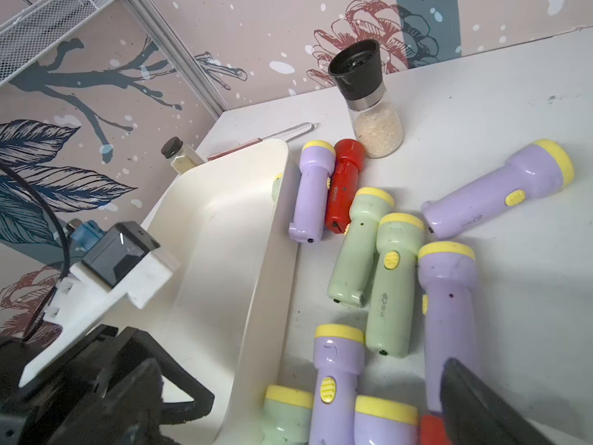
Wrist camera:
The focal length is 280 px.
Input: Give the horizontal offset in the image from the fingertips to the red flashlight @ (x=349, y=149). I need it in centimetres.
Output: 6.2 centimetres right
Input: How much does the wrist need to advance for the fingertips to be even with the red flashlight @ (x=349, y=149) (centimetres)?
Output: 31.2 centimetres
